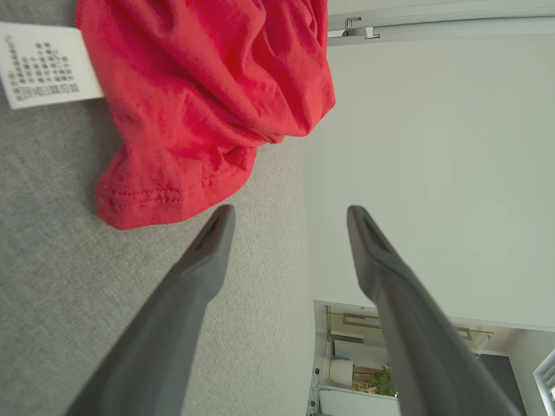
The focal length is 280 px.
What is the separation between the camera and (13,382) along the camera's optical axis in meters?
0.098

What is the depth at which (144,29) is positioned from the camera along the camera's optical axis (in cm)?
10.1

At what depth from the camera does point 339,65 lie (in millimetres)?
646

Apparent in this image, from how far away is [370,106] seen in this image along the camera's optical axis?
2.226 ft

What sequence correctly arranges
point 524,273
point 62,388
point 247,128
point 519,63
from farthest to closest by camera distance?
1. point 524,273
2. point 519,63
3. point 247,128
4. point 62,388

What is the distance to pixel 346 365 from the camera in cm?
373.5

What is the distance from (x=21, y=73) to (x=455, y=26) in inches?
28.51

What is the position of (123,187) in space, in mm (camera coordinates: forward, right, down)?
(103, -56, -8)

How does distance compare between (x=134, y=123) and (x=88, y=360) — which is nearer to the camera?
(x=134, y=123)

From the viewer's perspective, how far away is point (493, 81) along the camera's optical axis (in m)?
0.582

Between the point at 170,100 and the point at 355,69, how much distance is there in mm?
638

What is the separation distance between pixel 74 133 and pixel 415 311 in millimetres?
119

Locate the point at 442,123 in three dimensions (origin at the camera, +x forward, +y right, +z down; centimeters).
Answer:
(65.8, 39.3, -20.1)

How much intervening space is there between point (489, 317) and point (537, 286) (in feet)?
0.613

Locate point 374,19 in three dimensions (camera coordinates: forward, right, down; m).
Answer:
(0.578, 0.207, -0.402)

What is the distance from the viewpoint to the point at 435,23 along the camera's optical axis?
561 mm

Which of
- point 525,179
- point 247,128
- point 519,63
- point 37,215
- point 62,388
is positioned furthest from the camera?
point 525,179

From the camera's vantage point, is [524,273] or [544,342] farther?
[544,342]

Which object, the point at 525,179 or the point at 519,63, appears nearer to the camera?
the point at 519,63

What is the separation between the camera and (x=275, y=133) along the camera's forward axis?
178 mm

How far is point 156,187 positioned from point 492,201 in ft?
2.847

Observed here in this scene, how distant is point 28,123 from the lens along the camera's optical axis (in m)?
0.085

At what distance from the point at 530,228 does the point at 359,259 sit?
3.028 ft
